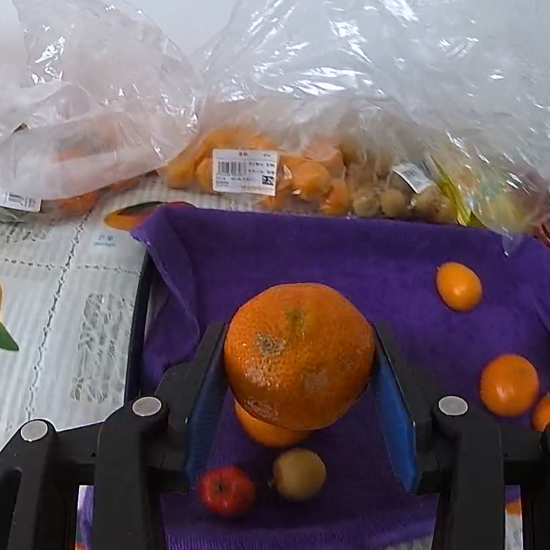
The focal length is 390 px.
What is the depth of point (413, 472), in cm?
6.3
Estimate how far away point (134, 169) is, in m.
0.204
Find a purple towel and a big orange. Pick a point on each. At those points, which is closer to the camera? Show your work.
Purple towel: pixel (369, 275), depth ≈ 28.9 cm
Big orange: pixel (299, 354), depth ≈ 9.2 cm
Comparison: 9.2 < 28.9
Answer: big orange
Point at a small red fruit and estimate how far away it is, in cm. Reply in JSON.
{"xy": [227, 490], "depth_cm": 13.7}
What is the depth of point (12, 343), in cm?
18.1
